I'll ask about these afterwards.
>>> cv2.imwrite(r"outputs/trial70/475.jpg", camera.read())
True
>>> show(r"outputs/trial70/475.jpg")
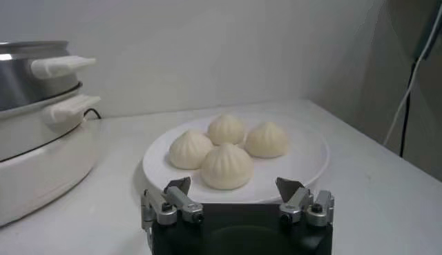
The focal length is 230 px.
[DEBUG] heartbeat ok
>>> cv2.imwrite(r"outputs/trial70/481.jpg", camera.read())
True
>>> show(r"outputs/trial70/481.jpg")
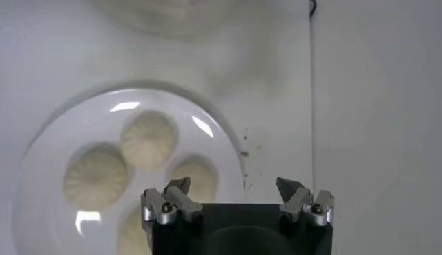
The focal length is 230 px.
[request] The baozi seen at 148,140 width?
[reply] 78 millimetres
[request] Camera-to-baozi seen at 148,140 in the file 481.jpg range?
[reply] 346 millimetres
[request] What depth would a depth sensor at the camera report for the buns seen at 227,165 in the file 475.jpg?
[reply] 313 millimetres
